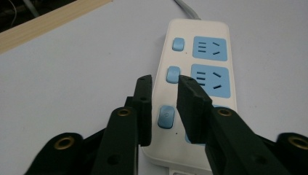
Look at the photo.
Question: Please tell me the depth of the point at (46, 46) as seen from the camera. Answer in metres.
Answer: Around 0.223 m

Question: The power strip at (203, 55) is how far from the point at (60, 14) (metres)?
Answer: Around 0.284 m

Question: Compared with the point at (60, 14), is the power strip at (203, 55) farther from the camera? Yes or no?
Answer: No

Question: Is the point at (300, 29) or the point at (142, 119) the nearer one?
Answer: The point at (142, 119)

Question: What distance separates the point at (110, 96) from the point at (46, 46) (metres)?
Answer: Around 0.136 m

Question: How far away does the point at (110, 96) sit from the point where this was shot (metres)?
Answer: Around 0.172 m

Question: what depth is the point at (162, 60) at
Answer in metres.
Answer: Around 0.161 m

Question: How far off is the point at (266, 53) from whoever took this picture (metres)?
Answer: Around 0.200 m

